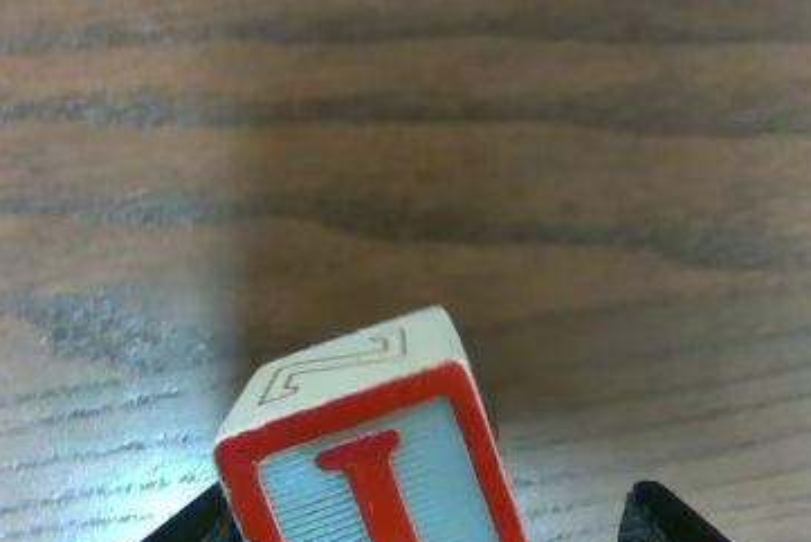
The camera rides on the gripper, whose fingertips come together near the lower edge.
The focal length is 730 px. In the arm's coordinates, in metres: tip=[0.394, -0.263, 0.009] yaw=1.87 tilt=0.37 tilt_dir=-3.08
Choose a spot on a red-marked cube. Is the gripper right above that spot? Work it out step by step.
Red-marked cube: at (362, 473)
Spot straight below the gripper: (428, 517)
Error right in the image: about -0.008 m
Error up in the image: about 0.010 m
Image right, in the arm's axes = (cos(yaw), sin(yaw)) = (cos(1.87), sin(1.87)) = (-0.295, 0.956)
Image up, in the arm's axes = (-sin(yaw), cos(yaw)) = (-0.956, -0.295)
Move = error right * image right + error up * image up = -0.008 * (-0.295, 0.956) + 0.010 * (-0.956, -0.295) = (-0.007, -0.011) m
Target = tip + move = (0.394, -0.263) + (-0.007, -0.011) = (0.387, -0.274) m
Distance to move = sqrt((-0.007)^2 + (-0.011)^2) = 0.013 m
Lined up (within 0.02 m)? 0.013 < 0.02, so yes
